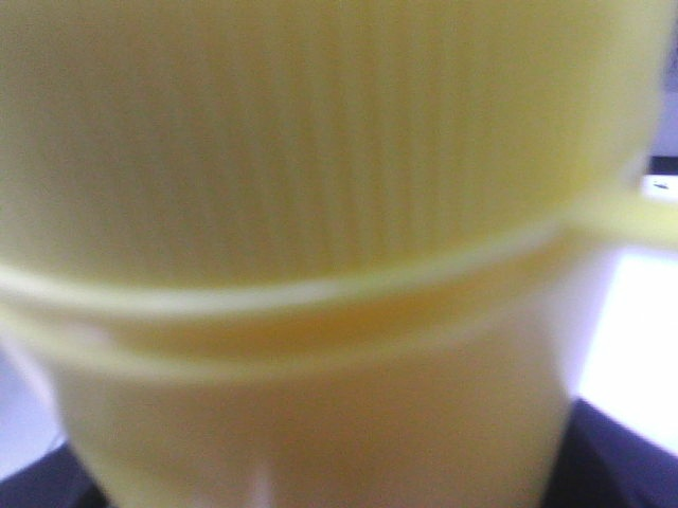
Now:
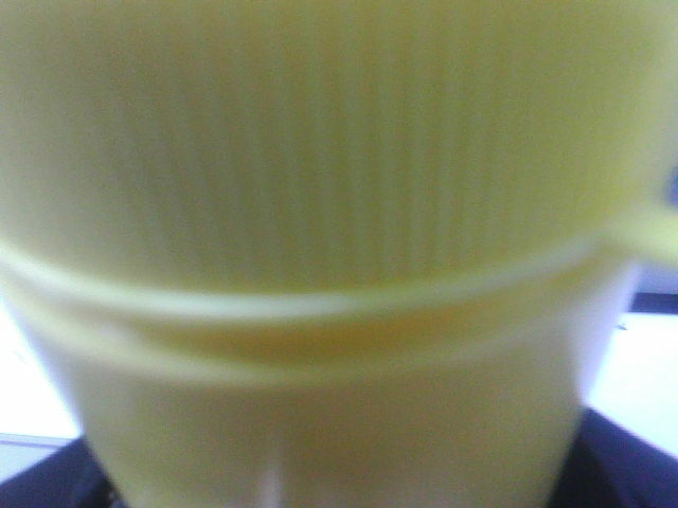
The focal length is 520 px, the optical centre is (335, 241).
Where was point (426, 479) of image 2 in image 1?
on the gripper
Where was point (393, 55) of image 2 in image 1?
out of view
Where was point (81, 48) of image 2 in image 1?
out of view
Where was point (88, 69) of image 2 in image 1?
out of view
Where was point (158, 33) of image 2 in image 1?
out of view
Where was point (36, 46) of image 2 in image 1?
out of view
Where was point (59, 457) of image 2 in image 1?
on the gripper
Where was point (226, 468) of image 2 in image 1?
on the gripper
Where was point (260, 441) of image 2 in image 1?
on the gripper
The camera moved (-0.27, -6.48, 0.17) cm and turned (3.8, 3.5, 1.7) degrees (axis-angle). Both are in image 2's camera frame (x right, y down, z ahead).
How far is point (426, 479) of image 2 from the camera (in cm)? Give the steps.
In image 1: it moves with the camera, so can't triangulate
Depth by eye ≈ 6.6 cm
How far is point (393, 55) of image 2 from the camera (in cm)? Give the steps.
In image 1: out of view, so can't triangulate
Depth by eye ≈ 19.9 cm
